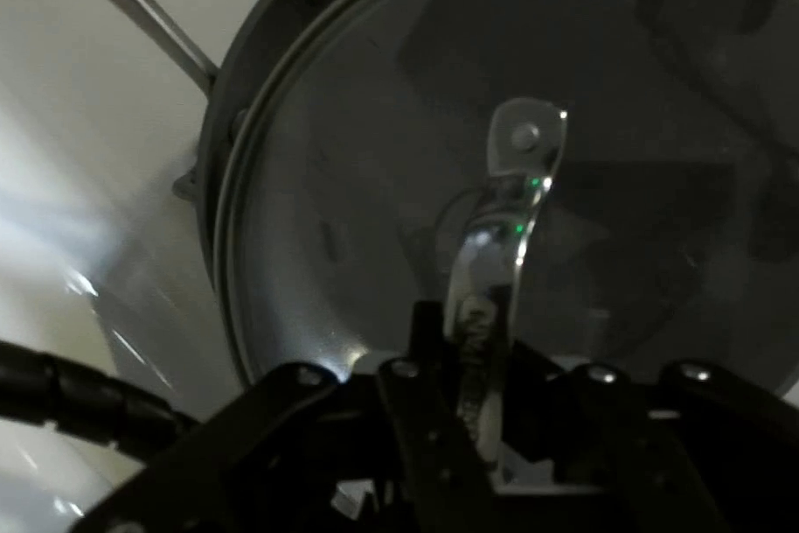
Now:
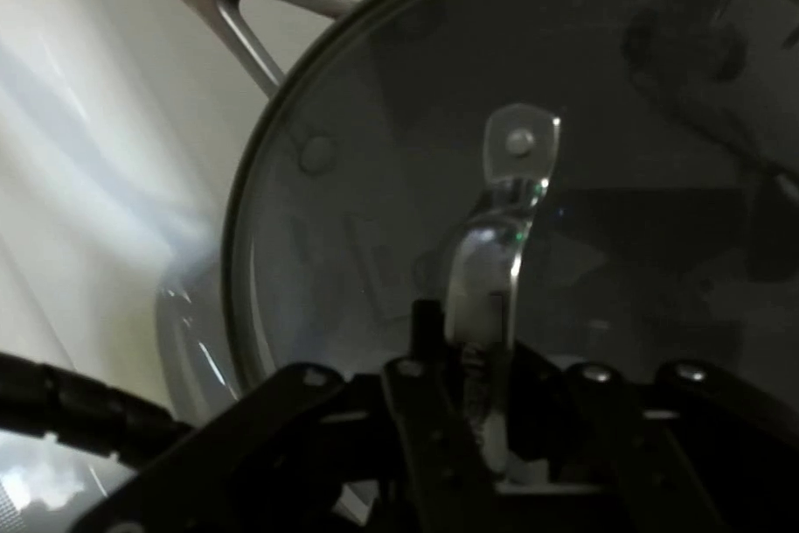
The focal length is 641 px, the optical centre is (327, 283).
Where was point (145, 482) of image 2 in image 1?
on the gripper
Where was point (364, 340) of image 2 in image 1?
[334, 300]
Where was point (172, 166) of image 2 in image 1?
[51, 166]
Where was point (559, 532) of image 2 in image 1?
on the gripper
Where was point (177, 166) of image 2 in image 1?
[56, 165]
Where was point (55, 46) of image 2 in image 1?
out of view
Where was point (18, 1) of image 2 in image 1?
out of view
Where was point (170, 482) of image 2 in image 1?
on the gripper
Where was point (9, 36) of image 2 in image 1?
out of view
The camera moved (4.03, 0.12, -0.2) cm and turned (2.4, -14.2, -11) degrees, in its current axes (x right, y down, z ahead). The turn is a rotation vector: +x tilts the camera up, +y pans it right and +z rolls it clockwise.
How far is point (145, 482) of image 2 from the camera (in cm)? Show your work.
Match in image 1: it moves with the camera, so can't triangulate
Estimated depth: about 9.5 cm
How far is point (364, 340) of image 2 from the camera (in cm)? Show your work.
Match in image 1: (334, 300)
Lens distortion: small
Corrected for the turn = (334, 300) rotated by (-2.4, 14.2, 11) degrees = (490, 345)
Disparity in x = 490 - 364 = 126 px
Pixels from centre = 490 - 327 = 163 px
Depth = (focal length * move right - pixels from centre * move ahead) / disparity = (641 * 4.03 - 163 * (-0.2)) / 126 = (2583.23 - (-32.6)) / 126 = 2615.83 / 126 = 20.8 cm
